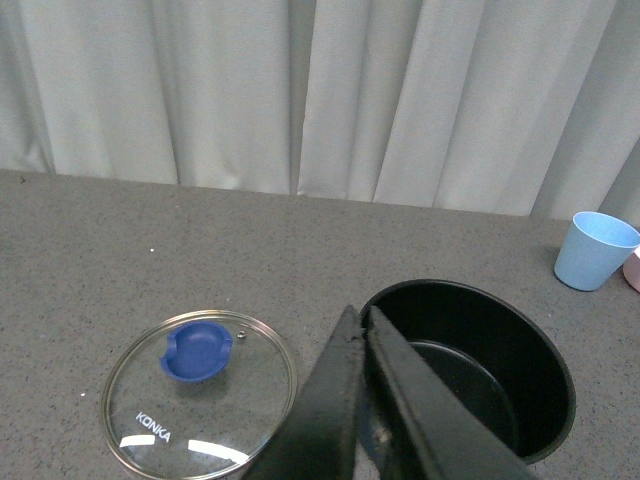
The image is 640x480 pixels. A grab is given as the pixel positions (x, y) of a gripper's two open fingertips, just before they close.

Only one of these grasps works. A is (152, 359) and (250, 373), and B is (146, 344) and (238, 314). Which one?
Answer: A

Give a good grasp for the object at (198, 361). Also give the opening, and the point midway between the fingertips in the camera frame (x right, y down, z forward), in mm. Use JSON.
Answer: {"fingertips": [[151, 383], [246, 361]], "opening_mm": 81, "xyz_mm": [-103, 109, 345]}

